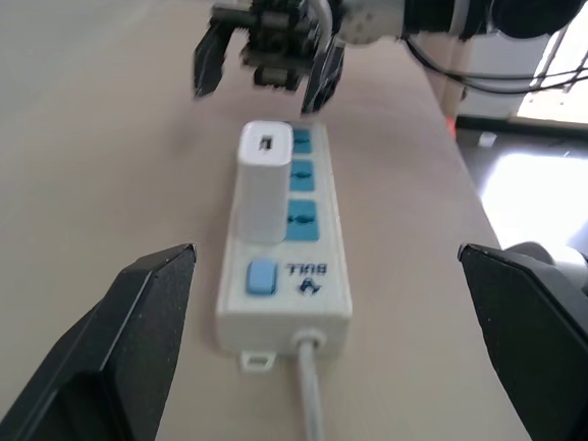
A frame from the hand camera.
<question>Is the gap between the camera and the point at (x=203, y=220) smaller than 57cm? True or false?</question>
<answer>true</answer>
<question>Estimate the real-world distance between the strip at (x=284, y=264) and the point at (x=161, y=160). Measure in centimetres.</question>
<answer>16.3cm</answer>
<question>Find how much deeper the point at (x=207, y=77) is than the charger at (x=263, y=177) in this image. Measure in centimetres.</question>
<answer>11.6cm</answer>
